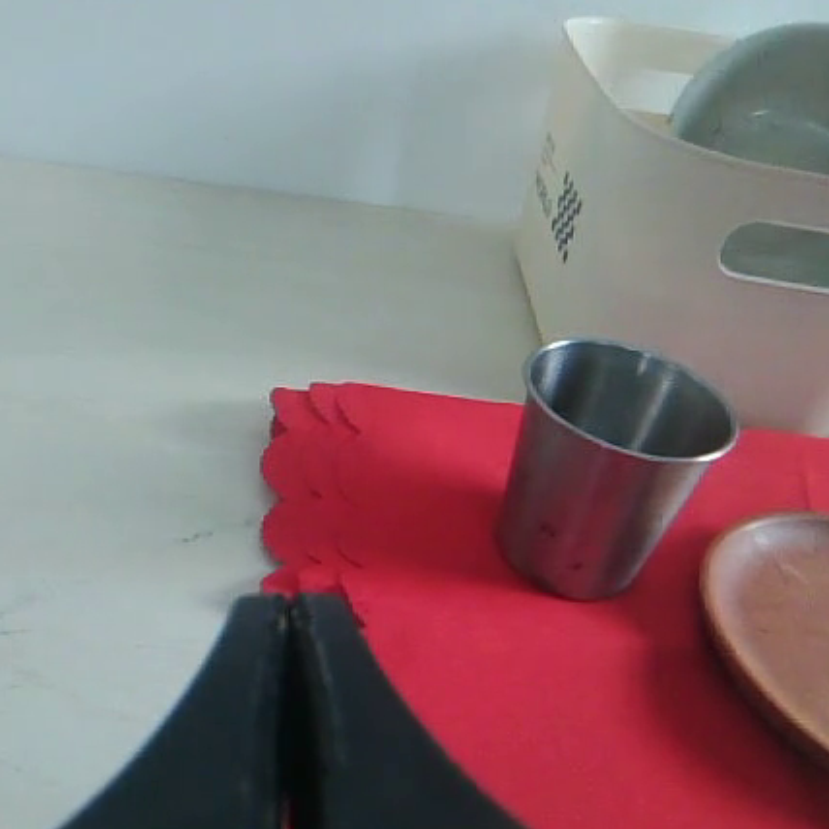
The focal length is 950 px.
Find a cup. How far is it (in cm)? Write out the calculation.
Position in the image: (624, 429)
Endpoints: (512, 562), (663, 358)
Size in pixels = sqrt((663 - 512)^2 + (562 - 358)^2) = 254 px
True size ≈ 9.4 cm
Depth = focal length * true size / size in pixels = 950 * 9.4 / 254 = 35.2 cm
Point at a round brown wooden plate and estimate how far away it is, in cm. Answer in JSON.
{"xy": [804, 589], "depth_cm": 36.2}
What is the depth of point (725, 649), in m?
0.317
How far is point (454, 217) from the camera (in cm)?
65.7
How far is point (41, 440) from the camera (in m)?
0.405
